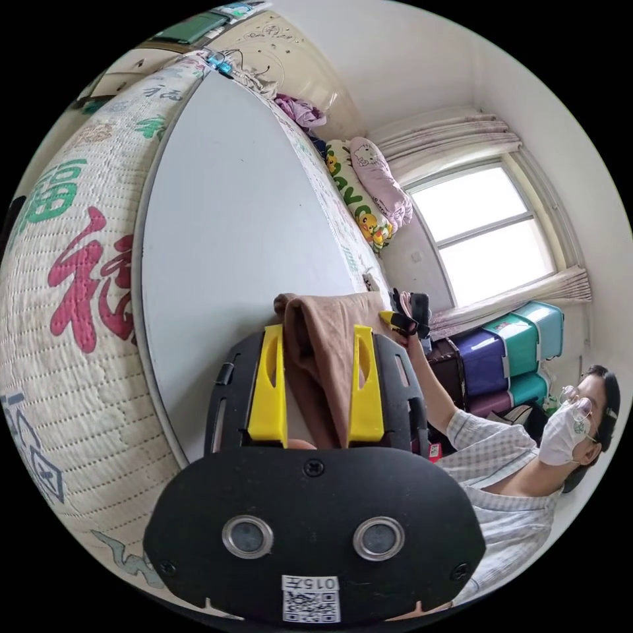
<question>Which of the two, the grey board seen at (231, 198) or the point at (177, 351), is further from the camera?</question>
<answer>The grey board seen at (231, 198), by depth.</answer>
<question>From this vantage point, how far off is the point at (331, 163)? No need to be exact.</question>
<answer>Looks like 1151 millimetres.</answer>
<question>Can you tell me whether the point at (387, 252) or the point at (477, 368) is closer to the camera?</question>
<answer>The point at (477, 368), by the look of it.</answer>
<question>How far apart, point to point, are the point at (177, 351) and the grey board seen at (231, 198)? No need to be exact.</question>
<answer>Approximately 198 millimetres.</answer>
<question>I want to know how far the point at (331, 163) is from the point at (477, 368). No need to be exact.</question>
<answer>About 1901 millimetres apart.</answer>
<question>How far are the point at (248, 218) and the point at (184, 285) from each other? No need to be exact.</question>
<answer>Somewhere around 141 millimetres.</answer>
